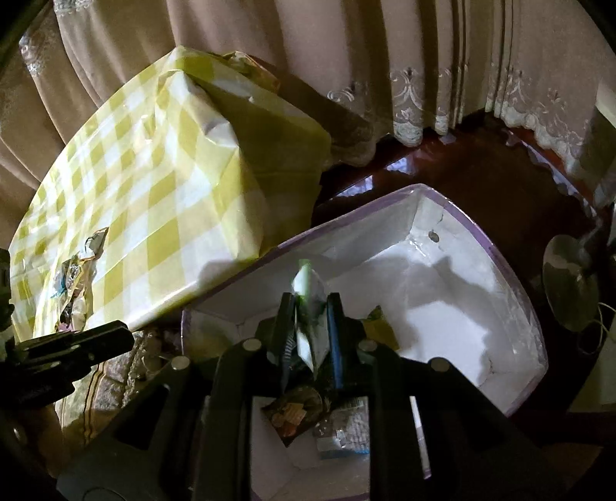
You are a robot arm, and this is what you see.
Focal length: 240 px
distant one of the white box at (462, 320), the blurred green-and-white packet at (308, 305): the white box
distant one of the packets at (308, 420), the spot at pixel (443, 254): the spot at pixel (443, 254)
distant one of the spot at pixel (280, 407), the spot at pixel (253, 143): the spot at pixel (253, 143)
distant one of the spot at pixel (415, 206), the spot at pixel (160, 157): the spot at pixel (160, 157)
distant one of the spot at pixel (114, 286), the spot at pixel (458, 63): the spot at pixel (458, 63)
dist the blurred green-and-white packet at (308, 305) to the packets at (308, 420): 7.9 inches
est. distance the spot at pixel (160, 157) to the white box at (462, 320): 20.6 inches
